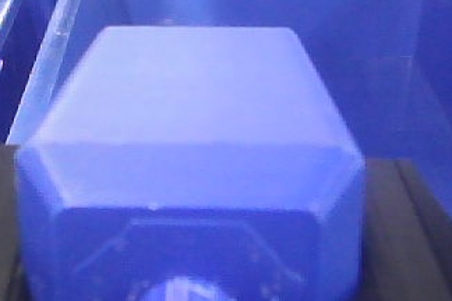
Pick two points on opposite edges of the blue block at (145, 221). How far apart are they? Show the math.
True size ~ 4.0 cm
Edge pixels: (20, 221), (362, 221)
Apparent size = 362 - 20 = 342 px
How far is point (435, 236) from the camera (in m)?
0.091
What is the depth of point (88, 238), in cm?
7.4
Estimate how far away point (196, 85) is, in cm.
10.2
